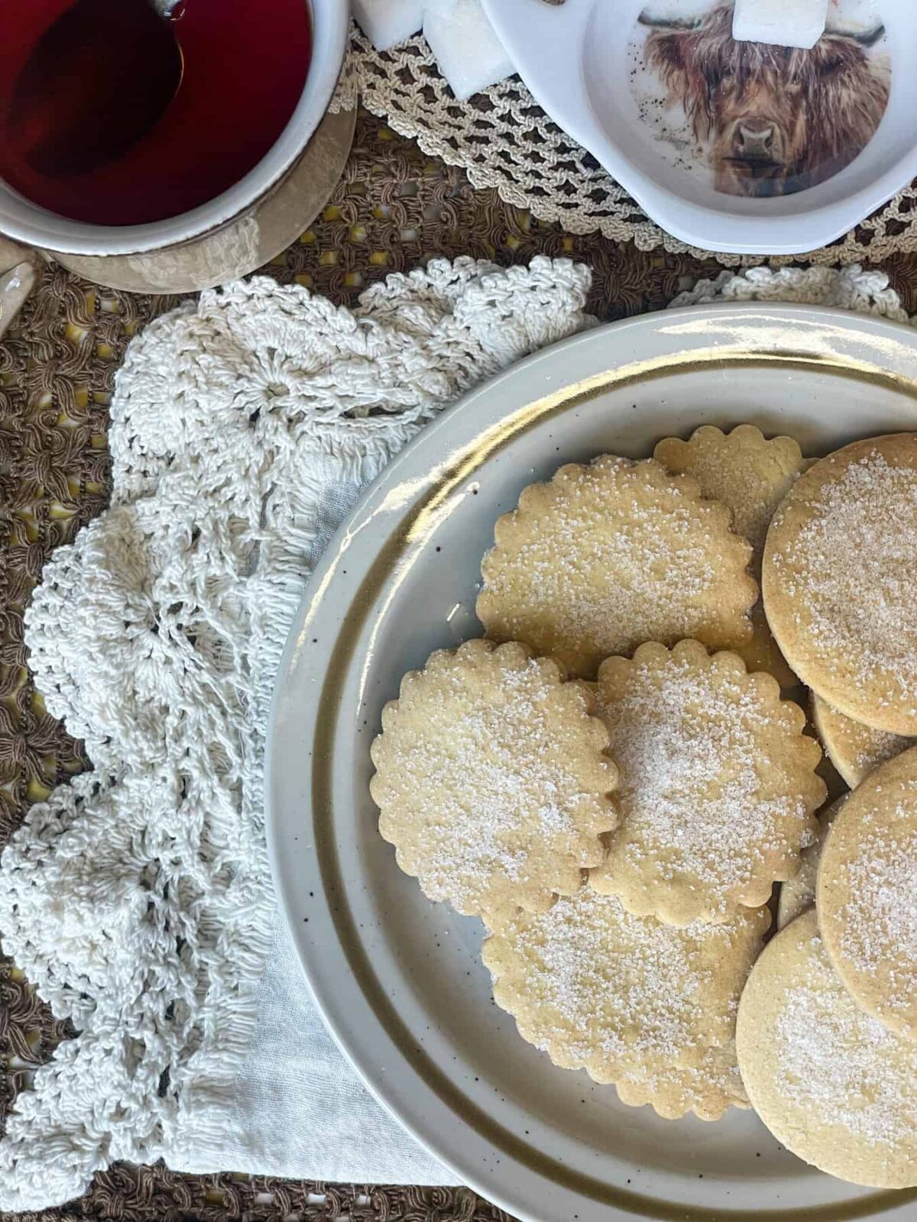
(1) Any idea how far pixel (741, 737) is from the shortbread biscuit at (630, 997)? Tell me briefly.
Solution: Going straight from pixel (741, 737) to the shortbread biscuit at (630, 997) covers 6.6cm.
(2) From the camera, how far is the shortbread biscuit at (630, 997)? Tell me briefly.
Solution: The distance from the camera to the shortbread biscuit at (630, 997) is 36.5cm.
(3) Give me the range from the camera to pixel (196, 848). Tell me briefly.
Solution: The camera is separated from pixel (196, 848) by 37.5cm.
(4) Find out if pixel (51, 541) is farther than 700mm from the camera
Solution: no
